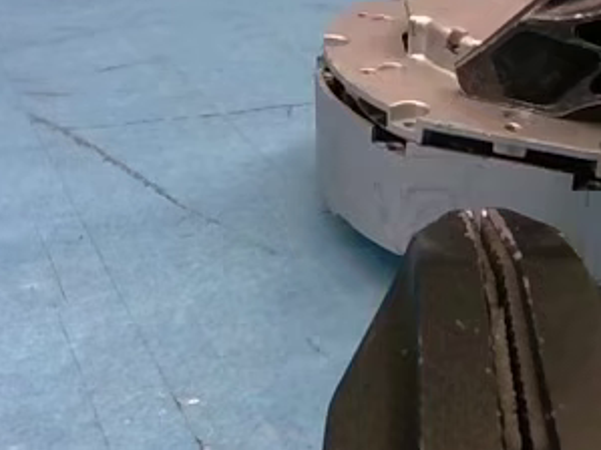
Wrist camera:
Q: Depth estimate for the spot at pixel 187,290, please. Report lengths in centimeters.
A: Approximately 15.5 centimetres
Q: What is the distance between the camera and the spot at pixel 370,5? Report lengths in centimeters.
A: Approximately 17.3 centimetres
Q: distance from the spot at pixel 370,5 to the housing at 537,189? Report lengths in centimeters.
A: Approximately 6.7 centimetres
Q: Tell me the distance from the viewpoint to the housing at 537,189. Report lengths in centimeters.
A: Approximately 12.9 centimetres
Q: Estimate how far from the lens the spot at pixel 515,51 is. Report lengths in centimeters.
A: Approximately 12.9 centimetres
Q: what is distance of the spot at pixel 23,175 to the camera
Report lengths in centimeters.
A: Approximately 19.2 centimetres
